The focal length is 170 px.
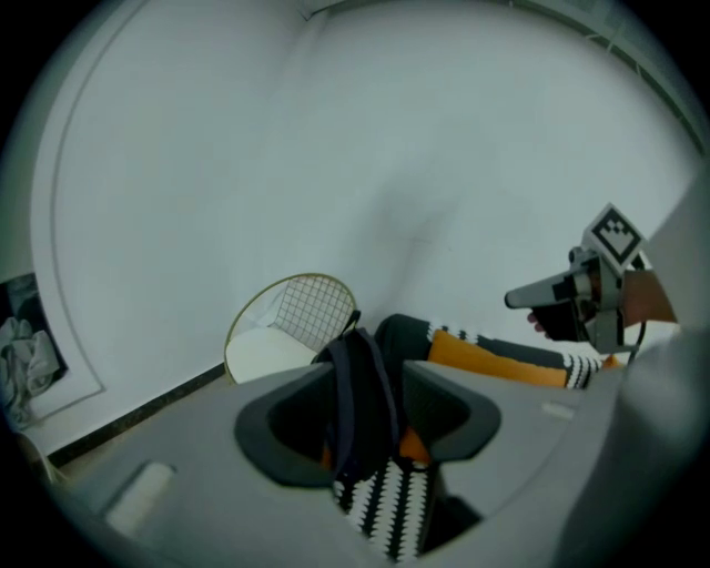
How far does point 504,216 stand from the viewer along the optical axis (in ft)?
1.44

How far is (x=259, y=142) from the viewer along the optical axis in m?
0.69

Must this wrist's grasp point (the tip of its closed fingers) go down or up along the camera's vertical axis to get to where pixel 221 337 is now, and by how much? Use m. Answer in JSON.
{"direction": "down", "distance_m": 0.274}

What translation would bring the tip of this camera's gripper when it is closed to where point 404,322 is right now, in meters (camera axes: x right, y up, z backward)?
(0.152, -0.086, -0.459)

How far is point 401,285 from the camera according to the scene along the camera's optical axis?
61.0 centimetres

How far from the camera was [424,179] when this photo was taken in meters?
0.51

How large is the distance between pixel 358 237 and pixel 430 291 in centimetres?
33.6

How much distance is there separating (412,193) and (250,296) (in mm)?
965

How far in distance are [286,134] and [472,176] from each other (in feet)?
2.85

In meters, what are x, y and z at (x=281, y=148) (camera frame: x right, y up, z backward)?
(-0.393, 0.682, -0.667)

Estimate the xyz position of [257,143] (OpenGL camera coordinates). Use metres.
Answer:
(-0.566, 0.781, -0.691)

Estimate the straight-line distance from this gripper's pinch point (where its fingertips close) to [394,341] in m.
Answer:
0.47

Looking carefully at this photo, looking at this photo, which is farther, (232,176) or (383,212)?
(232,176)

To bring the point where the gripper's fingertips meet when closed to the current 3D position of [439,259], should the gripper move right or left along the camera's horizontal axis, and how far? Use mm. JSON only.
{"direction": "right", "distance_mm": 274}

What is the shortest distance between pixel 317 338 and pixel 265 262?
1.547 ft

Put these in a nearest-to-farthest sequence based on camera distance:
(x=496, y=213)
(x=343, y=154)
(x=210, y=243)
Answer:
(x=496, y=213)
(x=343, y=154)
(x=210, y=243)

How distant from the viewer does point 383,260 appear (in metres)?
0.62

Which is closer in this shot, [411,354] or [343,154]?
[411,354]

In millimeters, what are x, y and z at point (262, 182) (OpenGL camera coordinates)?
(-507, 527, -731)

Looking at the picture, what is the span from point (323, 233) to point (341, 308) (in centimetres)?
32.7

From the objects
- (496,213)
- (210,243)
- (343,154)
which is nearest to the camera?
(496,213)

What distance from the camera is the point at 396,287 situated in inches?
24.31

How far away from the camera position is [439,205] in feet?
1.69

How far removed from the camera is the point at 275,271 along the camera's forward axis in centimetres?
78.5

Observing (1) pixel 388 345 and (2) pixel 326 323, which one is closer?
(1) pixel 388 345

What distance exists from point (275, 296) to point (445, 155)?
3.066ft

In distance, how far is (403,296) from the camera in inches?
24.12
